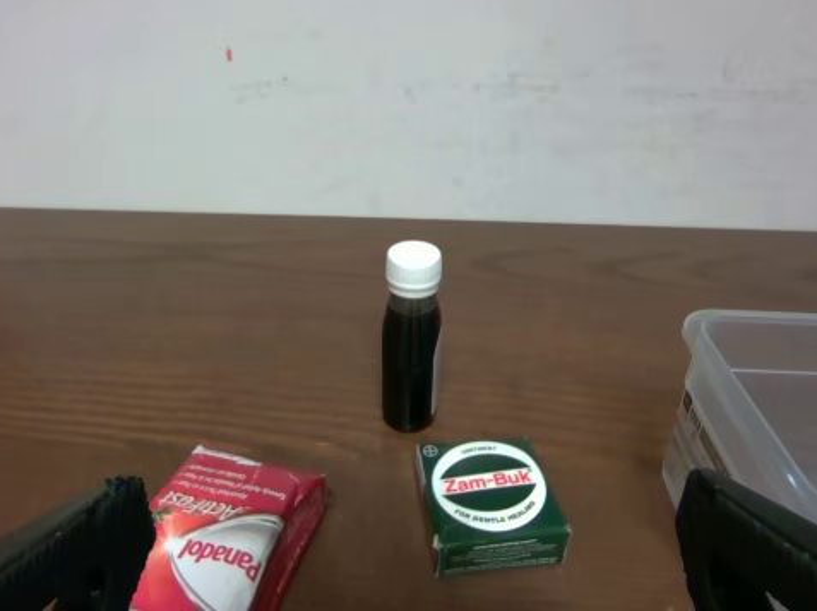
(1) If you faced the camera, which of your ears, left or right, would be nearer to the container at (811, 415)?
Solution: left
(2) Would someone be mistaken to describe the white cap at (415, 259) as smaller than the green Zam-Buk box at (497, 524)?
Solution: no
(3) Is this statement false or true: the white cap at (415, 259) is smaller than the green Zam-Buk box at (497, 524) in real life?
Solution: true
